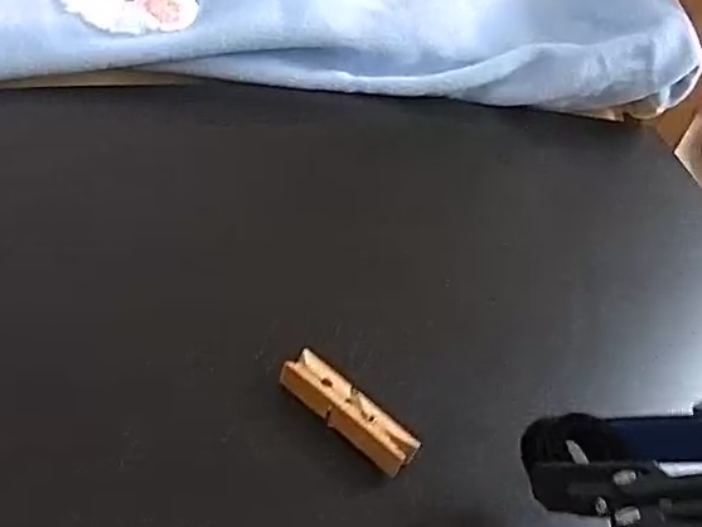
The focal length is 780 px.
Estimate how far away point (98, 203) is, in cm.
35.5
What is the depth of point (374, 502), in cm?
28.9
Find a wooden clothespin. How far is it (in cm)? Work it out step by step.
Position in the image: (313, 381)
Edges: (289, 361), (408, 462)
Size in the image = sqrt((408 - 289)**2 + (462 - 361)**2) = 156 px
True size ~ 6.1 cm
Distance from the camera = focal length * true size / size in the image = 780 * 6.1 / 156 = 30.5 cm
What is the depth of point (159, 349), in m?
0.310
